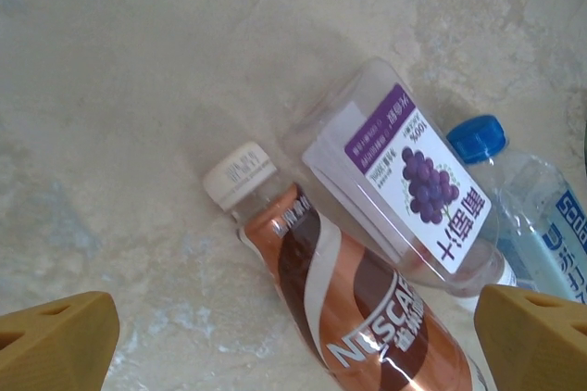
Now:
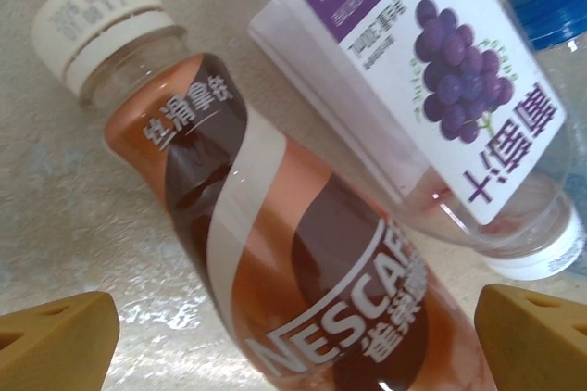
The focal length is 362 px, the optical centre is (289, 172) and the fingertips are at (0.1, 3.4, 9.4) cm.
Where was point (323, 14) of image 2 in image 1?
[356, 161]
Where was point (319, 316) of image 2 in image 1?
[370, 324]
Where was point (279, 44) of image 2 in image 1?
[330, 174]
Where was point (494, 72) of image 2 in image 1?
[447, 182]
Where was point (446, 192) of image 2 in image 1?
[428, 254]
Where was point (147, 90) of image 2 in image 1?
[271, 206]
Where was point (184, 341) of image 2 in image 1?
[265, 366]
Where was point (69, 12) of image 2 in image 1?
[235, 168]
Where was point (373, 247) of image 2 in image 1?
[394, 286]
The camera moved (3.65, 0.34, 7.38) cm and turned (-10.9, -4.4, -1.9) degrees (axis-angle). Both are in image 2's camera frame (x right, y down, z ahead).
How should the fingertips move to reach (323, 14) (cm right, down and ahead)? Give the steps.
Match in image 1: (356, 161)
Lens distortion: small
Without the rotation = (356, 161) rotated by (10.9, 4.4, 1.9) degrees = (389, 93)
Disparity in y = 93 − 14 = 79 px
Pixels from centre = 93 − 172 = -79 px
Depth = (focal length × move down − pixels from centre × move ahead) / disparity = (362 × 0.34 − (-79) × 7.38) / 79 = (123.08 − (-583.02)) / 79 = 706.1 / 79 = 8.9 cm
Right of the camera = (x − centre x) × depth / focal length = (323 − 289) × 8.9 / 362 = 0.8 cm
Down from the camera = (y − centre y) × depth / focal length = (14 − 172) × 8.9 / 362 = -3.9 cm
From the fingertips = (right, down, depth) − fingertips = (0.8, -3.9, 8.9) − (0.1, 3.4, 9.4) = (0.7, -7.3, -0.5) cm
Between the fingers? no
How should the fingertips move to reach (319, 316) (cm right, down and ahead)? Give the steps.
Match in image 1: (370, 324)
Lens distortion: small
Without the rotation = (370, 324) rotated by (10.9, 4.4, 1.9) degrees = (390, 253)
Disparity in x = 390 − 319 = 71 px
Pixels from centre = 390 − 289 = 101 px
Depth = (focal length × move right − pixels from centre × move ahead) / disparity = (362 × 3.65 − 101 × 7.38) / 71 = (1321.3 − 745.38) / 71 = 575.92 / 71 = 8.1 cm
Right of the camera = (x − centre x) × depth / focal length = (319 − 289) × 8.1 / 362 = 0.7 cm
Down from the camera = (y − centre y) × depth / focal length = (316 − 172) × 8.1 / 362 = 3.2 cm
From the fingertips = (right, down, depth) − fingertips = (0.7, 3.2, 8.1) − (0.1, 3.4, 9.4) = (0.6, -0.2, -1.3) cm
Between the fingers? yes
